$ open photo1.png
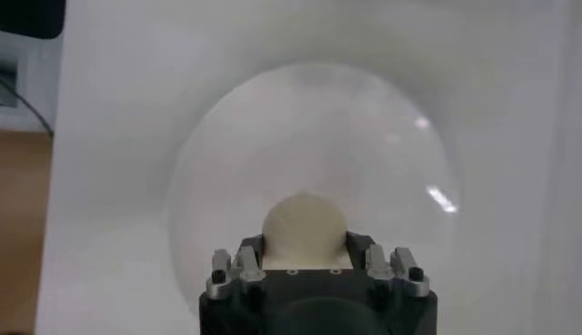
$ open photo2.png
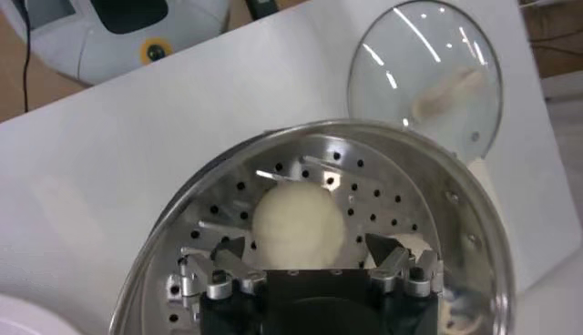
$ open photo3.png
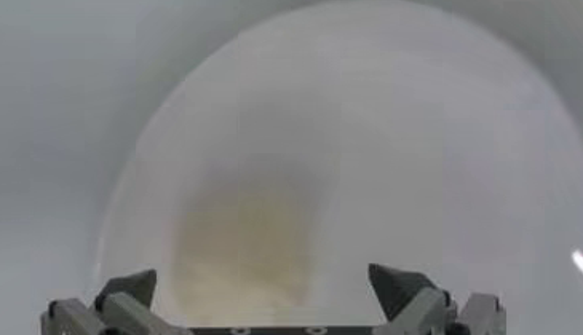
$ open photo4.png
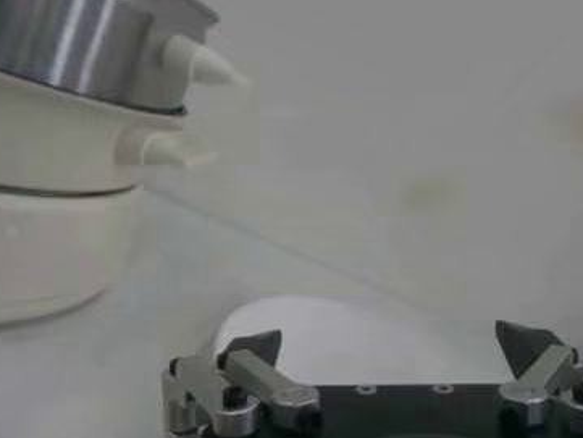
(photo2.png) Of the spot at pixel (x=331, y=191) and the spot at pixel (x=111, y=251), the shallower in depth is the spot at pixel (x=331, y=191).
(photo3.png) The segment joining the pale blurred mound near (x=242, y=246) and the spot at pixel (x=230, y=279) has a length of 2.0 cm.
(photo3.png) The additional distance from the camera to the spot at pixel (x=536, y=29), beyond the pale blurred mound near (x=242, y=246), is 5.1 cm.
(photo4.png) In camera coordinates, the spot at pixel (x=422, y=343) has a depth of 56.4 cm.
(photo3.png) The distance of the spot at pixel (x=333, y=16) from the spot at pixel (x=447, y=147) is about 11.0 cm.
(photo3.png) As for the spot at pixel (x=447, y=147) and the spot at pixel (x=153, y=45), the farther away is the spot at pixel (x=447, y=147).
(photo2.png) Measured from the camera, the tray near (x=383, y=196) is 28.3 cm away.
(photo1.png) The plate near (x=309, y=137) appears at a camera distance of 31.6 cm.
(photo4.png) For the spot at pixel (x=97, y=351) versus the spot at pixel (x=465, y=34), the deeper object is the spot at pixel (x=465, y=34).
